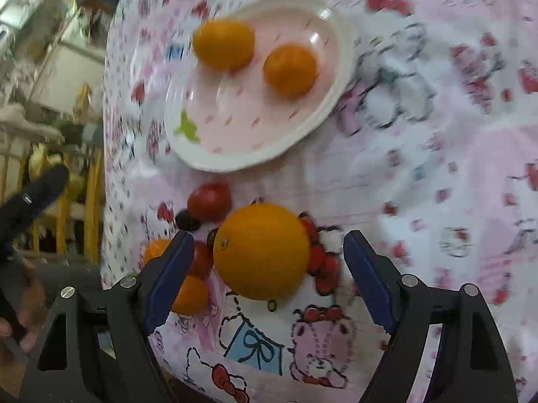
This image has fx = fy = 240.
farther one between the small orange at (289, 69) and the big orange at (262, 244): the small orange
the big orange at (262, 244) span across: 5.9 centimetres
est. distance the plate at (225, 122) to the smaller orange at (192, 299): 16.1 centimetres
